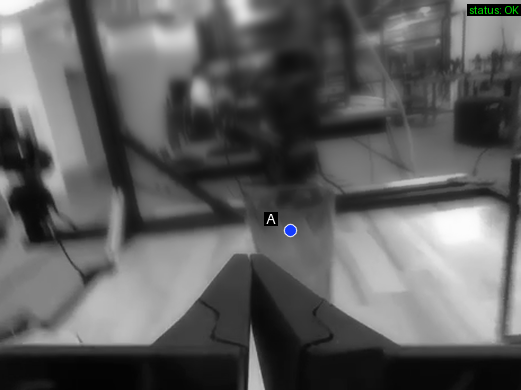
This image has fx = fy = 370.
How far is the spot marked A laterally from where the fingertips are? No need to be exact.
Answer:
0.05 meters to the right, more or less.
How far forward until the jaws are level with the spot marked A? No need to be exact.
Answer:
Around 0.19 meters forward.
